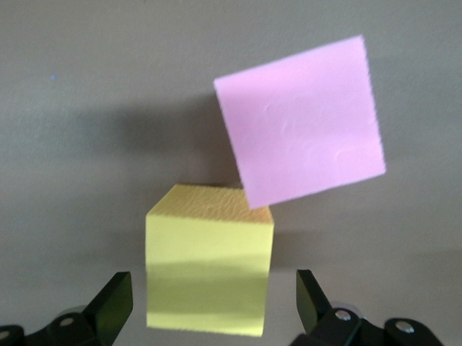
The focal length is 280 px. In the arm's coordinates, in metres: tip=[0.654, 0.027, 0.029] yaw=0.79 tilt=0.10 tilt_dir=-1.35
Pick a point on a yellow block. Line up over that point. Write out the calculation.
Yellow block: pixel (208, 270)
Where the gripper would land: (214, 275)
Offset right in the image ≈ 0.001 m
Offset up in the image ≈ 0.019 m
Image right, in the arm's axes = (cos(yaw), sin(yaw)) = (cos(0.79), sin(0.79)) = (0.704, 0.710)
Image up, in the arm's axes = (-sin(yaw), cos(yaw)) = (-0.710, 0.704)
Move = offset right × image right + offset up × image up = 0.001 × (0.704, 0.710) + 0.019 × (-0.710, 0.704) = (-0.013, 0.014) m
Target = tip + move = (0.654, 0.027) + (-0.013, 0.014) = (0.641, 0.041) m
Length of the move = √((-0.013)² + 0.014²) = 0.019 m
Lined up to begin with (within 0.02 m)? 0.019 < 0.02, so yes
